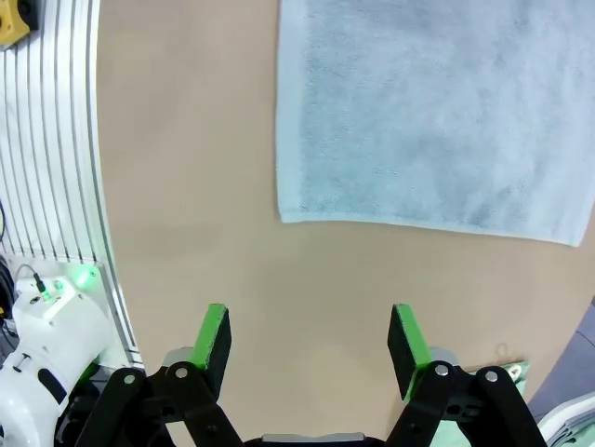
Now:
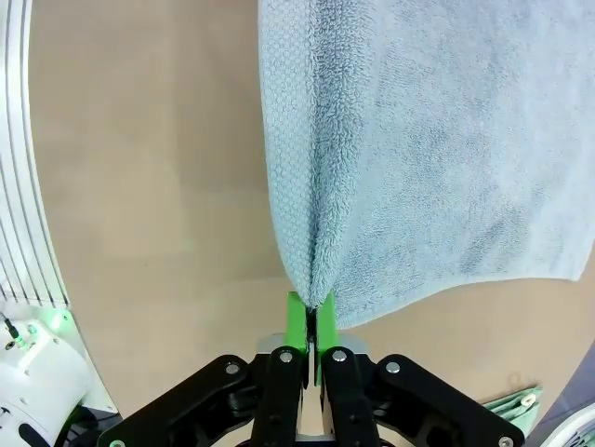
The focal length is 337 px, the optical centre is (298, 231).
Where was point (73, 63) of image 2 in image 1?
[139, 42]
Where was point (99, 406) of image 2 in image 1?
[113, 364]
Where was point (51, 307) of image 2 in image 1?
[79, 264]
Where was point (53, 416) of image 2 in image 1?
[71, 365]
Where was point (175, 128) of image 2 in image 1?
[223, 99]
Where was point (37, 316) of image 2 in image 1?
[65, 272]
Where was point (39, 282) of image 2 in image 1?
[70, 240]
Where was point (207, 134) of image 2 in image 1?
[248, 106]
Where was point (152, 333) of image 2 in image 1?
[184, 274]
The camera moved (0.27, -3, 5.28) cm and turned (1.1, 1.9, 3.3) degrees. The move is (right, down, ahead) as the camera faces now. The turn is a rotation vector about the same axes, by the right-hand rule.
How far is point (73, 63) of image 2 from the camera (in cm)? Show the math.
Same point in image 1: (139, 42)
Lens distortion: too large to triangulate
Depth: about 16.3 cm
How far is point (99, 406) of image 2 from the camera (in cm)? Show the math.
Same point in image 1: (113, 364)
Lens distortion: too large to triangulate
Depth: about 47.5 cm
